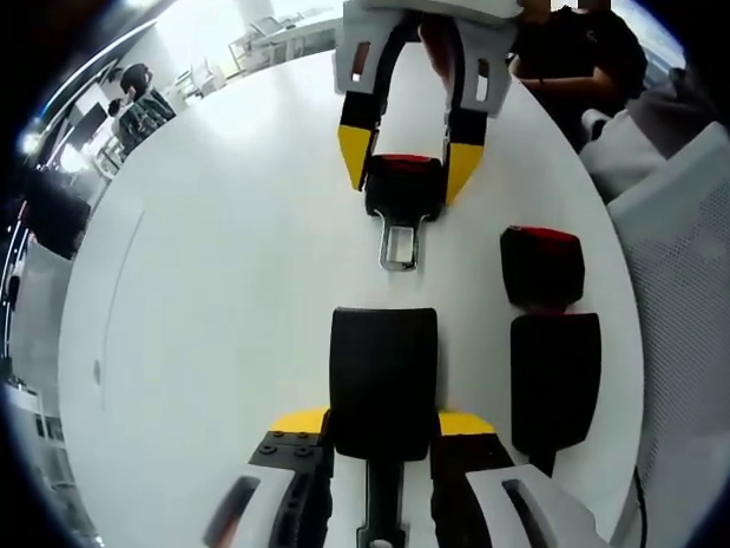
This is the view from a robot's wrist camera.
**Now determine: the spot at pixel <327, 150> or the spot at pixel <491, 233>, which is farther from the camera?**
The spot at pixel <327, 150>.

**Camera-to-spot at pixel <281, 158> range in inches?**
8.5 inches.

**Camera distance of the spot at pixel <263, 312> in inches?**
6.2 inches.

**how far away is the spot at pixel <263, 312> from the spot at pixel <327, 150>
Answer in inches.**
6.0 inches.

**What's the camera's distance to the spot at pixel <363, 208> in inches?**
6.9 inches.

